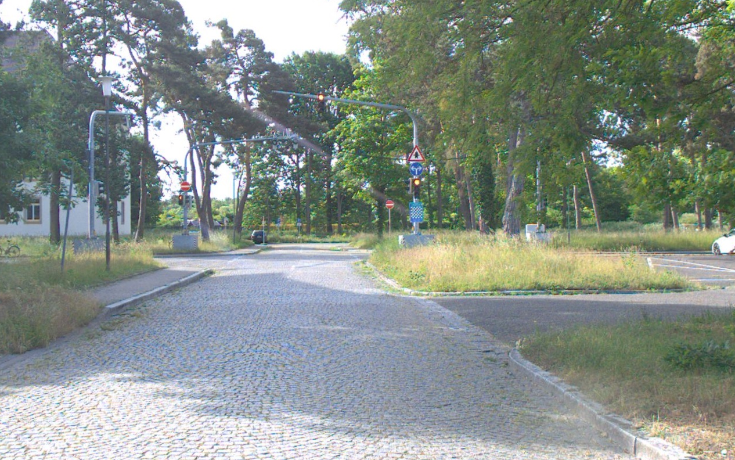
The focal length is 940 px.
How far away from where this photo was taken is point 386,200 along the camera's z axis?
6748 cm

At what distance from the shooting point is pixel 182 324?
15197mm

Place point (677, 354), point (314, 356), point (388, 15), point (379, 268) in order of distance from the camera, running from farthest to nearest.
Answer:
point (379, 268) > point (388, 15) > point (314, 356) > point (677, 354)

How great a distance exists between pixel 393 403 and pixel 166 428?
211 centimetres

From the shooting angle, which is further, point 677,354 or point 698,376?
point 677,354

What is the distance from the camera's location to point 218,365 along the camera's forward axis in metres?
10.5

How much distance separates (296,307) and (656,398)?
36.3 feet

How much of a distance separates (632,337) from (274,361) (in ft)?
13.4

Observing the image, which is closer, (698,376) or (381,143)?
(698,376)

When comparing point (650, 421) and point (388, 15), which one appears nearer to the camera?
point (650, 421)

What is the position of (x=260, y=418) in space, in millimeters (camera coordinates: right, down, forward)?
(-868, 1450, 7549)

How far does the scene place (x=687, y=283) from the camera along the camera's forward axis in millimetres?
23504

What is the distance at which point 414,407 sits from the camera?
8.24m

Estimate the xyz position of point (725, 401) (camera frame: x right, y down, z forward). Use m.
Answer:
(2.77, 1.26, 7.38)

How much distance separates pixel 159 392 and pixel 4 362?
3.68m

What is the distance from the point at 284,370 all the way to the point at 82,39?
47.6 m

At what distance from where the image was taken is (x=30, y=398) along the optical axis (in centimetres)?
884

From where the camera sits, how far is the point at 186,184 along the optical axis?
58.1 meters

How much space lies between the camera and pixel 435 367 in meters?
10.7

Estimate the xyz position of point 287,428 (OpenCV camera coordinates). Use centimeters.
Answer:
(-62, 146, 722)

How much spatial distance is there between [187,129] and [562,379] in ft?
169

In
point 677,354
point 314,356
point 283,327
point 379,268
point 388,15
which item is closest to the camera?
point 677,354

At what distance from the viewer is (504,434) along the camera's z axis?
7.18 meters
